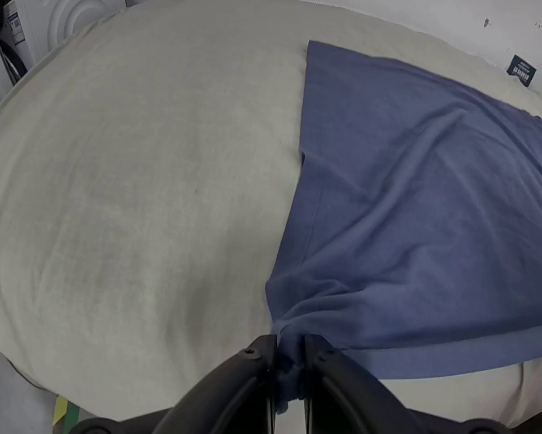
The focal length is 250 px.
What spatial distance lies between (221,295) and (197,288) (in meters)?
0.02

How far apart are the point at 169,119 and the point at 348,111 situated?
198mm

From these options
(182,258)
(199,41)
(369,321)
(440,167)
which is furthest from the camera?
(199,41)

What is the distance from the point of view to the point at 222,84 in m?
0.29

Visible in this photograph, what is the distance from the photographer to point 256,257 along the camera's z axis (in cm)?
17.6

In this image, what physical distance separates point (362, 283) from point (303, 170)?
0.355 feet

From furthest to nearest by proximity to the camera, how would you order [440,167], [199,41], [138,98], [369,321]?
[199,41] → [138,98] → [440,167] → [369,321]

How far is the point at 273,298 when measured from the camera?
159mm

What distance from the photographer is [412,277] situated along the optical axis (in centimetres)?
16.2

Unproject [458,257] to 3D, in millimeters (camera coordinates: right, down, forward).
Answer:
(159, 33, 176)

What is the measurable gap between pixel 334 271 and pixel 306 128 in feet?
0.50

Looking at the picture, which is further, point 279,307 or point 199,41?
point 199,41

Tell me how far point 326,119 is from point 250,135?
8.4cm

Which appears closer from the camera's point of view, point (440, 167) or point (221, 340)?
point (221, 340)

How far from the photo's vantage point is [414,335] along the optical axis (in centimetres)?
14.3

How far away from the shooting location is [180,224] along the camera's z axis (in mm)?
186

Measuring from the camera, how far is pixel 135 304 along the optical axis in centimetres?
15.3

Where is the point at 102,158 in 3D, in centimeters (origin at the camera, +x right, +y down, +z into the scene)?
(-17.1, -6.0, 22.0)

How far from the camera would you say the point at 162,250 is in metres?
0.17

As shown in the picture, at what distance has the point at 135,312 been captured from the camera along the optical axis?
15.0cm

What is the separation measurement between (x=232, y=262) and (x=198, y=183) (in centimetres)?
7.6

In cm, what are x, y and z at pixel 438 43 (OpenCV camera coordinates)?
(56.3, -61.3, 61.7)
